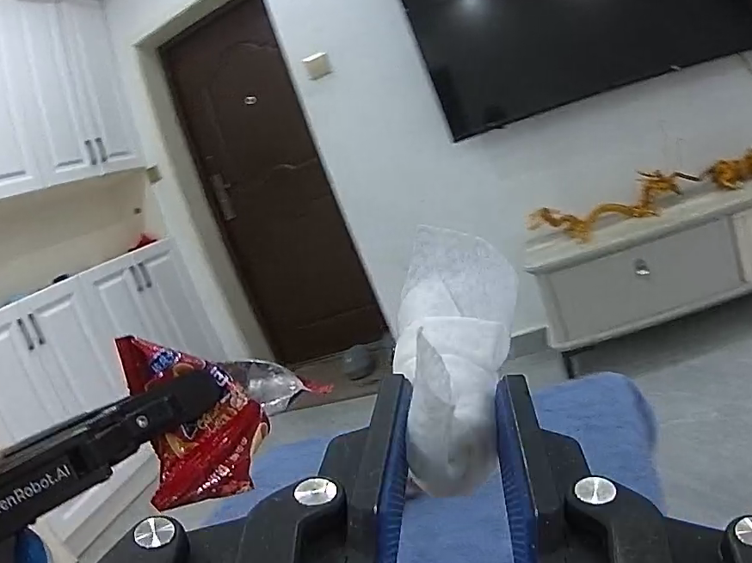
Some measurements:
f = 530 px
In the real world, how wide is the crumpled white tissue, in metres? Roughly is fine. 0.03 m wide.
